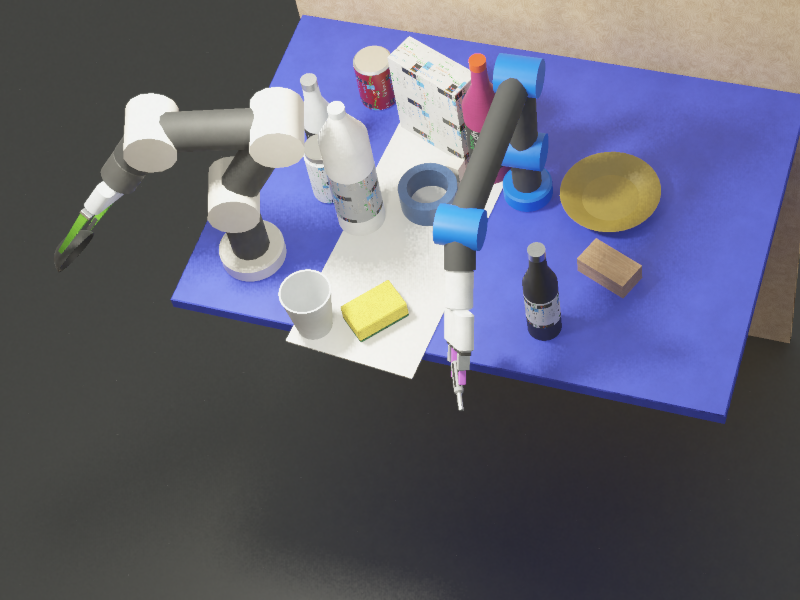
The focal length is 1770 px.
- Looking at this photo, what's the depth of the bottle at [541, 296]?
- I'd estimate 9.7 ft.
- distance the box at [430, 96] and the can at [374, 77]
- Best guess: 0.5 ft.
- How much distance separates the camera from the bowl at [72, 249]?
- 10.3 ft, roughly.
